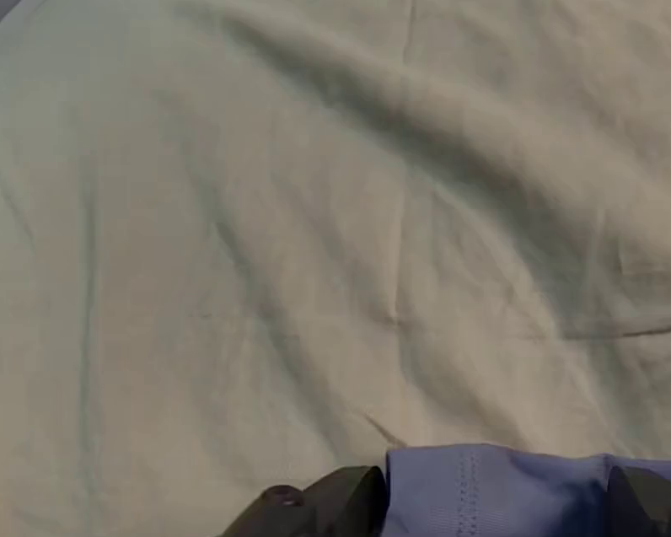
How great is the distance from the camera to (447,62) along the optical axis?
0.549 ft

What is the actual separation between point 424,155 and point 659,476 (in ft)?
0.373

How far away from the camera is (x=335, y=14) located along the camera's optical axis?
0.700 ft

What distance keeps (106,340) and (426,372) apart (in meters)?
0.112

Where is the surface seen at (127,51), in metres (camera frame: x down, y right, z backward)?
(-0.135, -0.146, -0.285)

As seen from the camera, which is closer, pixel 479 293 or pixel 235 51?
pixel 479 293

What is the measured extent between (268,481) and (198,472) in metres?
0.022

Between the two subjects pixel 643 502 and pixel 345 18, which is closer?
pixel 643 502

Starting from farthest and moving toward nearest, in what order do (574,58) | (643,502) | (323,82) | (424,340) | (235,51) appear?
1. (235,51)
2. (323,82)
3. (574,58)
4. (424,340)
5. (643,502)

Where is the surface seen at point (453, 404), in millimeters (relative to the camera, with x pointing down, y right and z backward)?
(32, 26, -106)

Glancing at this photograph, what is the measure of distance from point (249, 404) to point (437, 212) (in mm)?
74

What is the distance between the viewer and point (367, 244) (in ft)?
0.449

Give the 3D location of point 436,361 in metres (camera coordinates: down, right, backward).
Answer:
(0.022, 0.024, -0.112)

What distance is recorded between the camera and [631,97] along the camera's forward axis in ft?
0.430

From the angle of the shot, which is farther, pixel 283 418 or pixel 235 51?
pixel 235 51

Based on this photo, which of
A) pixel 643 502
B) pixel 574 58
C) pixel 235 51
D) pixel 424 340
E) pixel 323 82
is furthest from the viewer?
pixel 235 51

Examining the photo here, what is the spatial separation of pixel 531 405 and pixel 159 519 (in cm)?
10.5

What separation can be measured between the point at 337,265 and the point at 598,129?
9.1cm

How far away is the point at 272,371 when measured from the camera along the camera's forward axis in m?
0.128

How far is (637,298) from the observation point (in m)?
0.100

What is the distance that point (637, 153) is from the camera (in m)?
0.120

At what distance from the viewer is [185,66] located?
23.7cm

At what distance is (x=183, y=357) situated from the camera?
0.142 m
